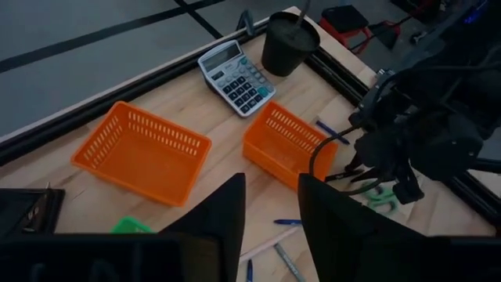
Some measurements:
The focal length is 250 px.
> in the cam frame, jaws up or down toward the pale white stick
down
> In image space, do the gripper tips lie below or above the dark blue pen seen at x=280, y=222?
above
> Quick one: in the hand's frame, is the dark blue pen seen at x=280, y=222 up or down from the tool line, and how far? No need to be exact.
down: 8in
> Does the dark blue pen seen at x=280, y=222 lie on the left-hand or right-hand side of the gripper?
right
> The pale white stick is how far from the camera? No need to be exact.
about 16in
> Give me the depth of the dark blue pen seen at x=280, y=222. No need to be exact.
about 16in
